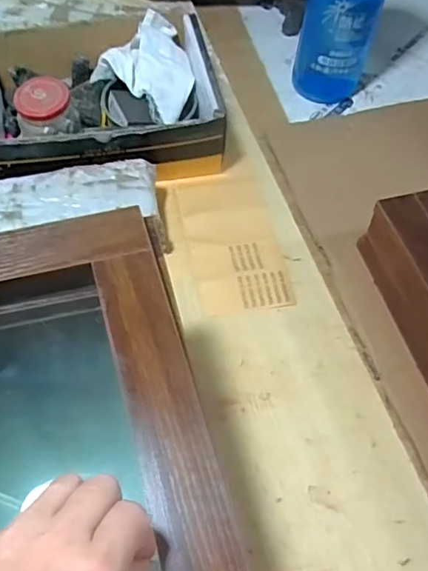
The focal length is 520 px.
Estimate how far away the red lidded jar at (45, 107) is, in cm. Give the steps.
Edges: (41, 76), (41, 135)
Actual span ≈ 7.2 cm
Span in the image = 135 − 76 = 59 px
Depth = focal length × actual span ÷ span in the image = 520 × 7.2 ÷ 59 = 63.5 cm
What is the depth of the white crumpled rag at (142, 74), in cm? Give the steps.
Edges: (100, 55), (185, 106)
Actual span ≈ 13.4 cm
Span in the image = √((185 − 100)² + (106 − 55)²) = 99 px
Depth = focal length × actual span ÷ span in the image = 520 × 13.4 ÷ 99 = 70.4 cm
